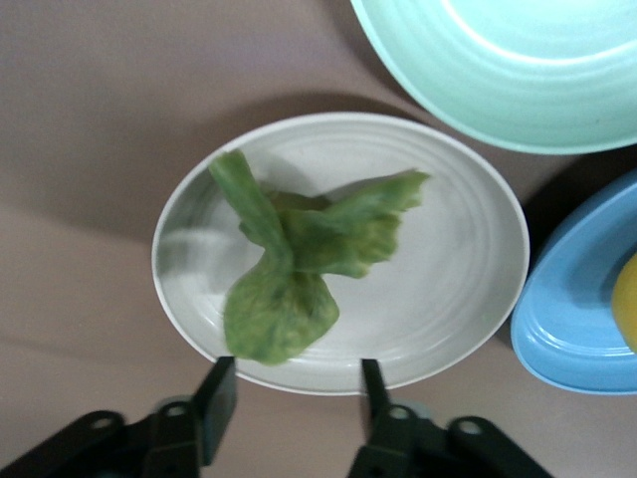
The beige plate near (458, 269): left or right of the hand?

Going by the photo, right.

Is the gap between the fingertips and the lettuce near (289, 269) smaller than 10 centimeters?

Yes

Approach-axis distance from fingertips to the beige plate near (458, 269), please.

0.049 meters more.

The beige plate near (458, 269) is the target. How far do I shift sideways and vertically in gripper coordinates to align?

Move the gripper 0.084 meters to the right and 0.044 meters up.

